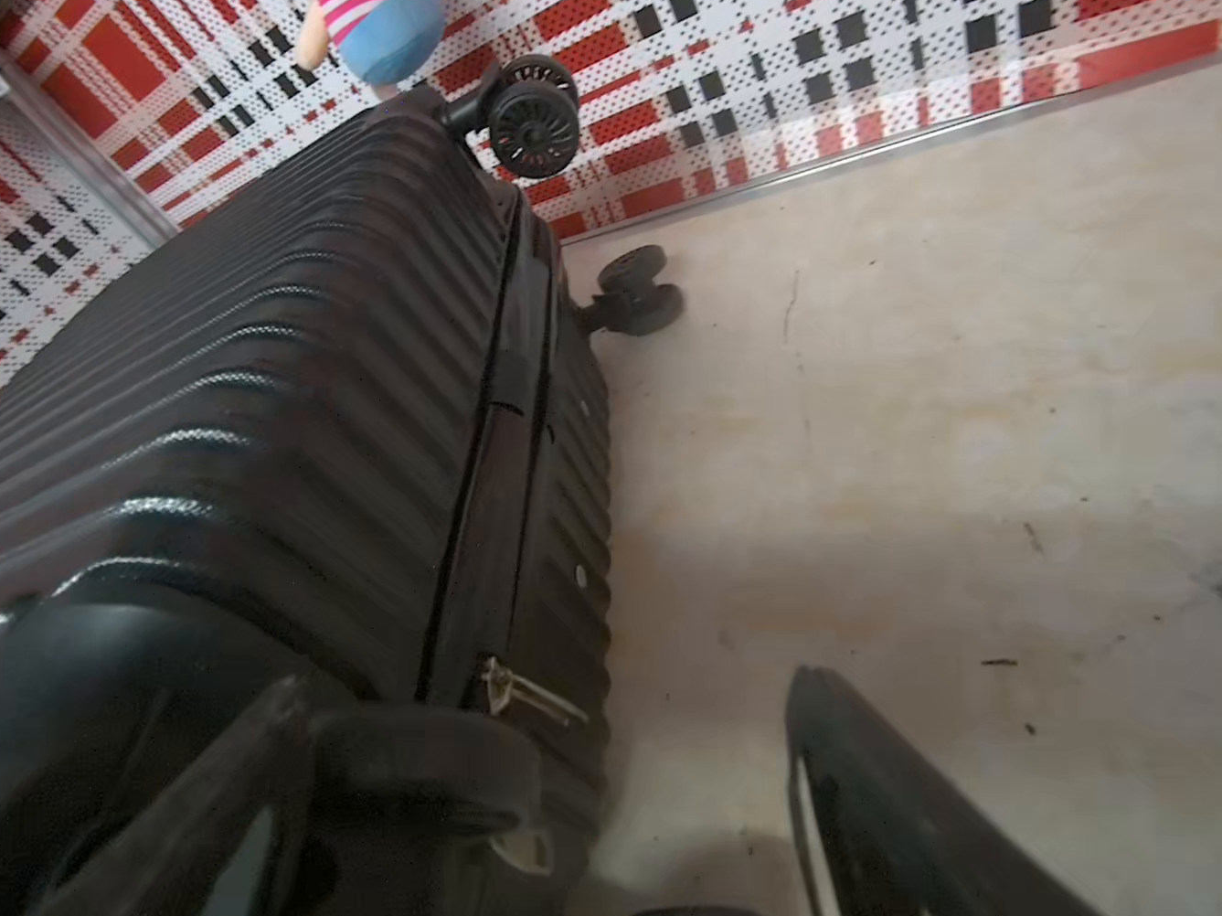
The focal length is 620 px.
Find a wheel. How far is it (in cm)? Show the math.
Location: (533, 120)
Opposite edges: (489, 129), (578, 129)
Size in the image = 578 - 489 = 89 px
Actual size ≈ 4.9 cm
Depth = focal length × actual size / size in the image = 620 × 4.9 / 89 = 34.1 cm
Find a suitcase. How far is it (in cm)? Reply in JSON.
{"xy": [289, 466], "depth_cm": 17.0}
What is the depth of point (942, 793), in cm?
7.0
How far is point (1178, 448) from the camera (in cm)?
24.9
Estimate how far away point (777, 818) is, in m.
0.23
